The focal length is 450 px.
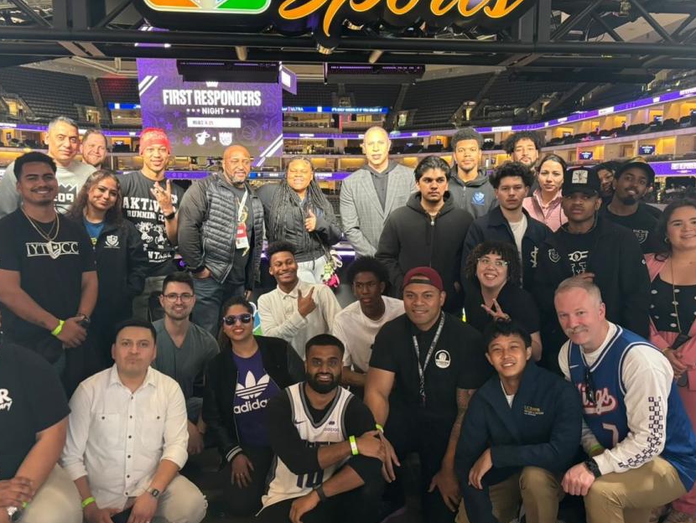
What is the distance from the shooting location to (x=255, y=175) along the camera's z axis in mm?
12217

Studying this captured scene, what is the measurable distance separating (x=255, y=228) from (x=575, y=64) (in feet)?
10.1

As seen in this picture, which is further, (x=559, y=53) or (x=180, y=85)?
(x=180, y=85)

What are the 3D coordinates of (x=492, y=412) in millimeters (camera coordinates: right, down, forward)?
(728, 762, 2315)

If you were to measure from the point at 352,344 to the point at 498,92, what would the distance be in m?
18.4

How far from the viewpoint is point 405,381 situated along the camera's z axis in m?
2.52

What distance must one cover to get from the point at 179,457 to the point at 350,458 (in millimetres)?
835

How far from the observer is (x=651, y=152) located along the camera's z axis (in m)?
11.1

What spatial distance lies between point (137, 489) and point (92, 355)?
35.6 inches

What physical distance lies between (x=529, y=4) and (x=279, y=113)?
9.90 feet

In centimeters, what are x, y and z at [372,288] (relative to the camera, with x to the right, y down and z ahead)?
(15, 17, 281)

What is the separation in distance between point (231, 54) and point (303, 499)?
10.2ft

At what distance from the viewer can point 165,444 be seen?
223 centimetres

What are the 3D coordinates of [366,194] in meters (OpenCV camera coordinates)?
(0.14, -0.53, 3.55)

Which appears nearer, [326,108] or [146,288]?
[146,288]

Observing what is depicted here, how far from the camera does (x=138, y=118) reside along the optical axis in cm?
1778

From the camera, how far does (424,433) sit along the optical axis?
2.52 metres

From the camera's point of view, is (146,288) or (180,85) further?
(180,85)

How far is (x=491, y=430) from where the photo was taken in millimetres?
2302

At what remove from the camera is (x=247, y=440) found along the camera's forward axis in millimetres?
2557

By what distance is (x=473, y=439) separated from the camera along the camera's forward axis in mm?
2299

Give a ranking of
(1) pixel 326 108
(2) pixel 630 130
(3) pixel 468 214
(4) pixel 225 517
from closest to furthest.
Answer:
(4) pixel 225 517
(3) pixel 468 214
(2) pixel 630 130
(1) pixel 326 108

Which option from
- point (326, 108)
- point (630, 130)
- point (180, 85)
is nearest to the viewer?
point (180, 85)
